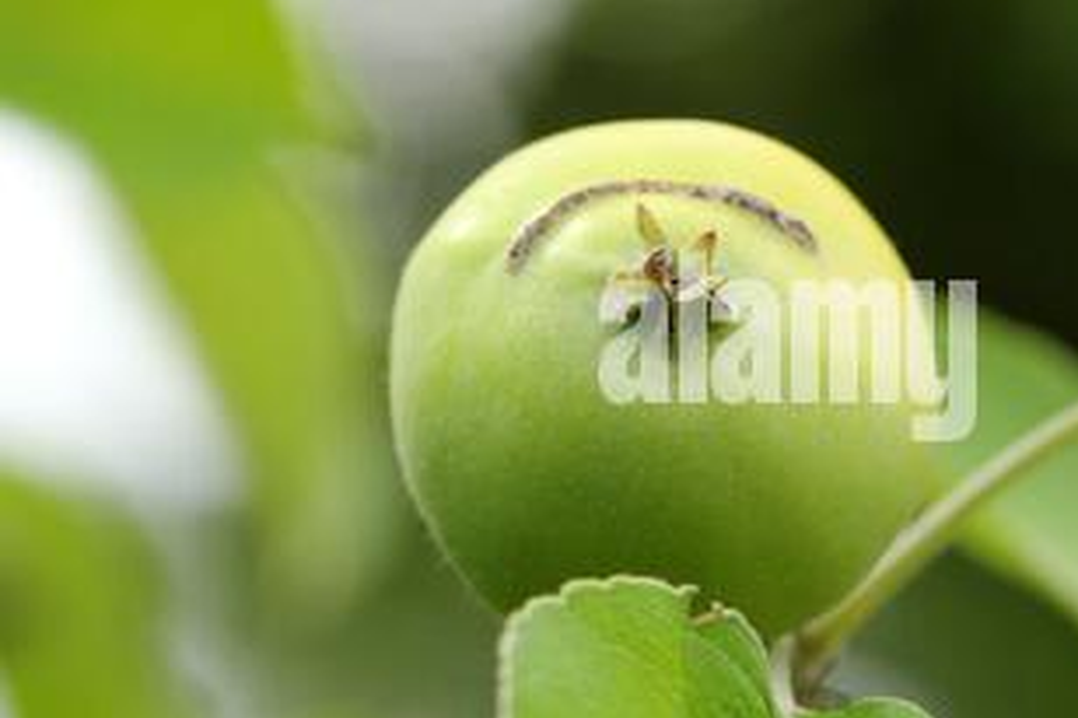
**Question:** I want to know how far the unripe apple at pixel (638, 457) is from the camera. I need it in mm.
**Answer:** roughly 281mm

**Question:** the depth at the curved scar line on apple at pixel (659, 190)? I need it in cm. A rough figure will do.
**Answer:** roughly 29cm

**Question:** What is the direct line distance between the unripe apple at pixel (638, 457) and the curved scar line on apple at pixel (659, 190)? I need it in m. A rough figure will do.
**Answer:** roughly 0.02m

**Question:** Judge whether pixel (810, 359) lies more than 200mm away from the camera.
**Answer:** yes

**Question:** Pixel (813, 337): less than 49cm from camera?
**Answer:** yes

